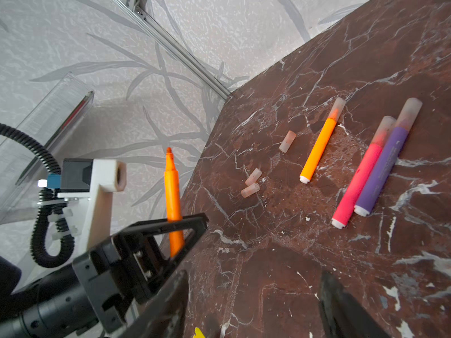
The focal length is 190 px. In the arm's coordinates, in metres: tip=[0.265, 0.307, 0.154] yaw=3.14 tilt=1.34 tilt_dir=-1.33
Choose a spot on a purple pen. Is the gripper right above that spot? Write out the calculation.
Purple pen: at (377, 178)
Spot straight below the gripper: (366, 315)
Offset right in the picture ~ 0.061 m
Offset up in the picture ~ 0.101 m
Picture right, in the arm's axes = (cos(yaw), sin(yaw)) = (cos(3.14), sin(3.14)) = (-1.000, 0.002)
Picture up, in the arm's axes = (-sin(yaw), cos(yaw)) = (-0.002, -1.000)
Move = offset right * picture right + offset up * picture up = 0.061 * (-1.000, 0.002) + 0.101 * (-0.002, -1.000) = (-0.061, -0.101) m
New position = tip + move = (0.265, 0.307) + (-0.061, -0.101) = (0.204, 0.206) m
Length of the move = sqrt((-0.061)**2 + (-0.101)**2) = 0.118 m
Lined up (within 0.02 m)? 0.118 >= 0.02, so no
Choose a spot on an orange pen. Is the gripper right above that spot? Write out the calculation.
Orange pen: at (315, 155)
Spot straight below the gripper: (366, 315)
Offset right in the picture ~ 0.010 m (measured in the arm's xy plane; from this camera angle, the point appears left of the landing spot)
Offset up in the picture ~ 0.175 m
Picture right, in the arm's axes = (cos(yaw), sin(yaw)) = (cos(3.14), sin(3.14)) = (-1.000, 0.002)
Picture up, in the arm's axes = (-sin(yaw), cos(yaw)) = (-0.002, -1.000)
Move = offset right * picture right + offset up * picture up = 0.010 * (-1.000, 0.002) + 0.175 * (-0.002, -1.000) = (-0.010, -0.175) m
New position = tip + move = (0.265, 0.307) + (-0.010, -0.175) = (0.255, 0.132) m
Length of the move = sqrt((-0.010)**2 + (-0.175)**2) = 0.175 m
Lined up (within 0.02 m)? 0.175 >= 0.02, so no
